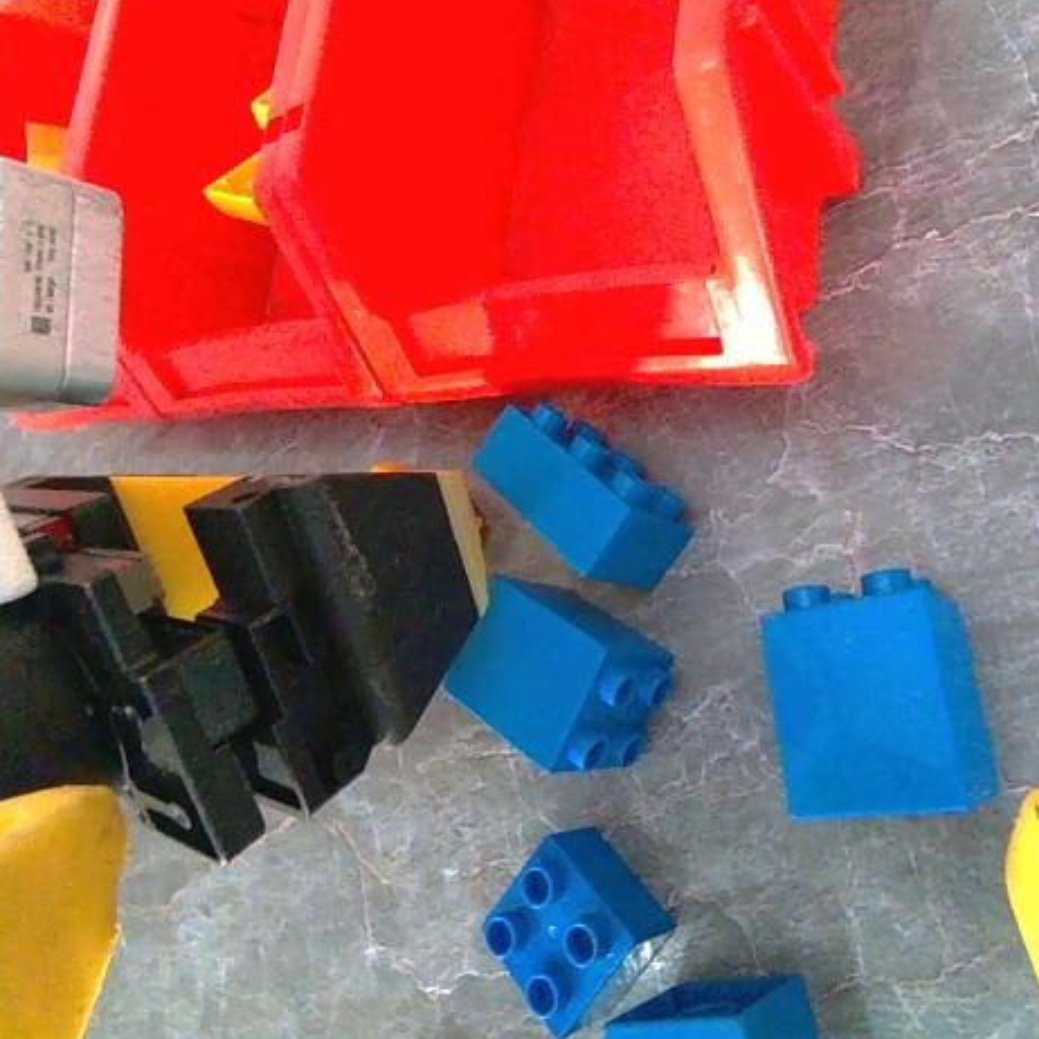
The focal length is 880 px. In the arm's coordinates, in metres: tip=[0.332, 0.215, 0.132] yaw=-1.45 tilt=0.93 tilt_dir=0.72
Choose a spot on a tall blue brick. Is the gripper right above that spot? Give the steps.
Tall blue brick: at (869, 675)
Spot straight below the gripper: (845, 793)
Gap right in the picture ≈ 0.006 m
Gap up in the picture ≈ 0.020 m
Picture right, in the arm's axes = (cos(yaw), sin(yaw)) = (cos(-1.45), sin(-1.45)) = (0.121, -0.993)
Picture up, in the arm's axes = (-sin(yaw), cos(yaw)) = (0.993, 0.121)
Move = gap right · picture right + gap up · picture up = 0.006 · (0.121, -0.993) + 0.020 · (0.993, 0.121) = (0.021, -0.004) m
Target = tip + move = (0.332, 0.215) + (0.021, -0.004) = (0.353, 0.211) m
Distance to move = √(0.021² + (-0.004)²) = 0.021 m
Lined up (within 0.02 m)? 0.021 ≥ 0.02, so no
